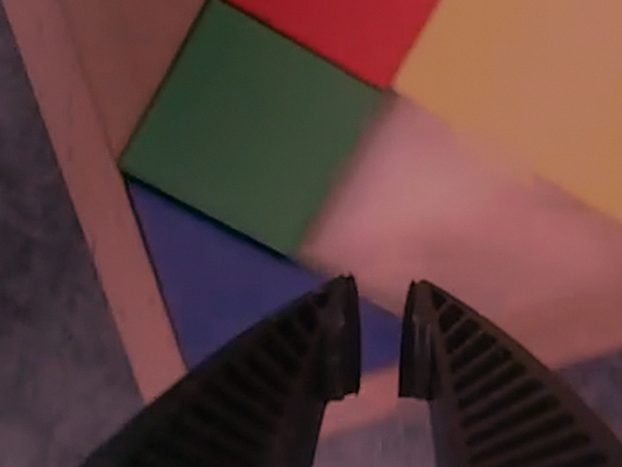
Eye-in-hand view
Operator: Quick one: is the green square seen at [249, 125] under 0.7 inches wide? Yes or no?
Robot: no
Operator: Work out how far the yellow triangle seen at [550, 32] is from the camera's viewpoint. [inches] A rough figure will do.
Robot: 6 inches
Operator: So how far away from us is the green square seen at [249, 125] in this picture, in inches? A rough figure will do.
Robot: 5 inches
